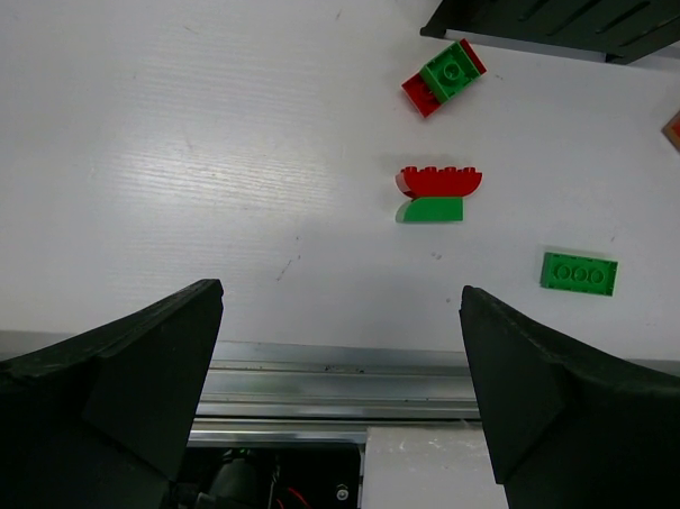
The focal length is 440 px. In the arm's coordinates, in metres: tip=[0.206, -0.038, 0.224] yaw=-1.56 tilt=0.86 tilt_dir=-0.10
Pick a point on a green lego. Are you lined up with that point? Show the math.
Green lego: pixel (422, 210)
Where the gripper would land if lowered vertically: (314, 254)
Offset right in the picture ≈ 0.081 m
Offset up in the picture ≈ 0.035 m
Picture right, in the arm's axes = (cos(yaw), sin(yaw)) = (cos(-1.56), sin(-1.56)) = (0.011, -1.000)
Picture up, in the arm's axes = (-sin(yaw), cos(yaw)) = (1.000, 0.011)
Move = offset right × picture right + offset up × picture up = 0.081 × (0.011, -1.000) + 0.035 × (1.000, 0.011) = (0.036, -0.081) m
Goal = tip + move = (0.206, -0.038) + (0.036, -0.081) = (0.242, -0.119) m
Length of the move = √(0.036² + (-0.081)²) = 0.089 m
Lined up (within 0.02 m)? 0.089 ≥ 0.02, so no
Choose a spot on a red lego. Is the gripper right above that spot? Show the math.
Red lego: pixel (427, 182)
Where the gripper would land if lowered vertically: (314, 254)
Offset right in the picture ≈ 0.086 m
Offset up in the picture ≈ 0.057 m
Picture right, in the arm's axes = (cos(yaw), sin(yaw)) = (cos(-1.56), sin(-1.56)) = (0.011, -1.000)
Picture up, in the arm's axes = (-sin(yaw), cos(yaw)) = (1.000, 0.011)
Move = offset right × picture right + offset up × picture up = 0.086 × (0.011, -1.000) + 0.057 × (1.000, 0.011) = (0.058, -0.085) m
Goal = tip + move = (0.206, -0.038) + (0.058, -0.085) = (0.264, -0.123) m
Length of the move = √(0.058² + (-0.085)²) = 0.103 m
Lined up (within 0.02 m)? 0.103 ≥ 0.02, so no
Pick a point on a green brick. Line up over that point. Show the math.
Green brick: pixel (564, 272)
Where the gripper would land if lowered vertically: (314, 254)
Offset right in the picture ≈ 0.217 m
Offset up in the picture ≈ -0.015 m
Picture right, in the arm's axes = (cos(yaw), sin(yaw)) = (cos(-1.56), sin(-1.56)) = (0.011, -1.000)
Picture up, in the arm's axes = (-sin(yaw), cos(yaw)) = (1.000, 0.011)
Move = offset right × picture right + offset up × picture up = 0.217 × (0.011, -1.000) + (-0.015) × (1.000, 0.011) = (-0.013, -0.217) m
Goal = tip + move = (0.206, -0.038) + (-0.013, -0.217) = (0.193, -0.255) m
Length of the move = √((-0.013)² + (-0.217)²) = 0.217 m
Already lined up (within 0.02 m)? 0.217 ≥ 0.02, so no
